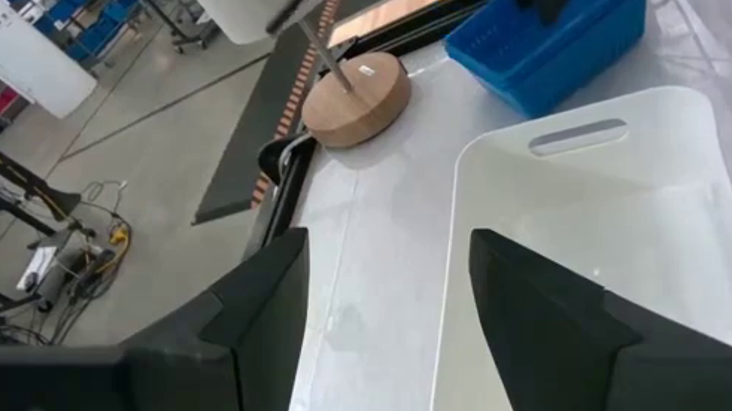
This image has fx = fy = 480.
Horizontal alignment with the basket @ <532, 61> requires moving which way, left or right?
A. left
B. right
B

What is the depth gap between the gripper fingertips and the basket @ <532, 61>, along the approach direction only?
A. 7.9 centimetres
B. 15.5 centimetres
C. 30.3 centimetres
C

